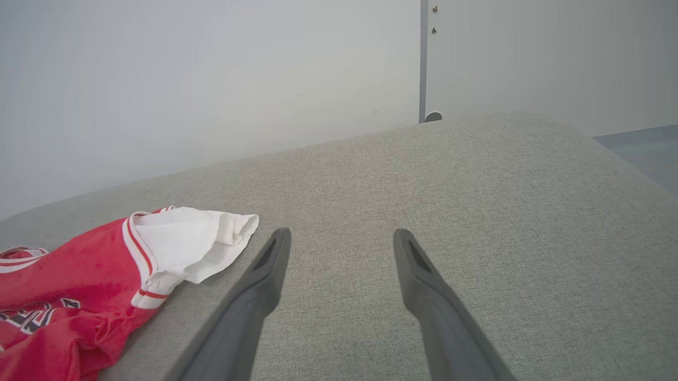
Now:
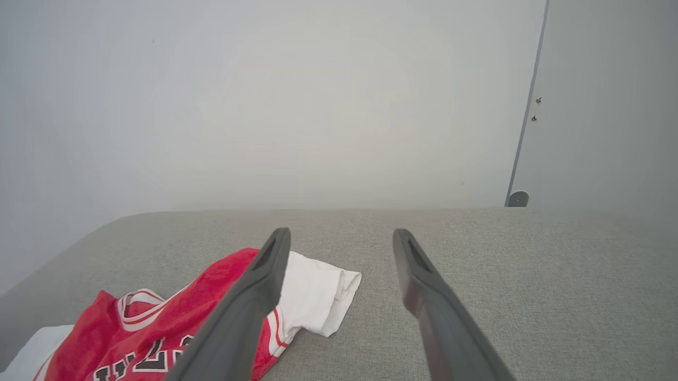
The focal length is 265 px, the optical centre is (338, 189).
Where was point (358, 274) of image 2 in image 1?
[254, 216]
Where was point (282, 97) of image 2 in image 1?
[151, 39]
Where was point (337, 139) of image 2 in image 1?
[233, 82]
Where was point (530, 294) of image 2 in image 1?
[425, 197]
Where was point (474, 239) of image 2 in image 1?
[376, 158]
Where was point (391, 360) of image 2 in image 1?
[285, 291]
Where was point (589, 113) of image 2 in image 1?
[484, 19]
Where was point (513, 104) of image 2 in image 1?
[409, 15]
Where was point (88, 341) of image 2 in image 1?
out of view
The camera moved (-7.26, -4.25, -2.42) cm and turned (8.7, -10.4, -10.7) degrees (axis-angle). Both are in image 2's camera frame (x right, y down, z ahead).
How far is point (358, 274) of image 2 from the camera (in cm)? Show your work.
Same point in image 1: (254, 216)
Lens distortion: small
Without the rotation = (254, 216) rotated by (-8.7, 10.4, 10.7) degrees = (296, 244)
Disparity in x = 296 − 358 = -62 px
Pixels from centre = 296 − 338 = -42 px
Depth = (focal length × move right − pixels from centre × move ahead) ÷ disparity = (265 × (-7.26) − (-42) × (-2.42)) ÷ (-62) = (-1923.9 − 101.64) ÷ (-62) = -2025.54 ÷ (-62) = 32.7 cm
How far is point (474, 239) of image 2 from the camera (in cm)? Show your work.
Same point in image 1: (376, 158)
Lens distortion: small
Without the rotation = (376, 158) rotated by (-8.7, 10.4, 10.7) degrees = (428, 210)
Disparity in x = 428 − 474 = -46 px
Pixels from centre = 428 − 338 = 90 px
Depth = (focal length × move right − pixels from centre × move ahead) ÷ disparity = (265 × (-7.26) − 90 × (-2.42)) ÷ (-46) = (-1923.9 − (-217.8)) ÷ (-46) = -1706.1 ÷ (-46) = 37.1 cm
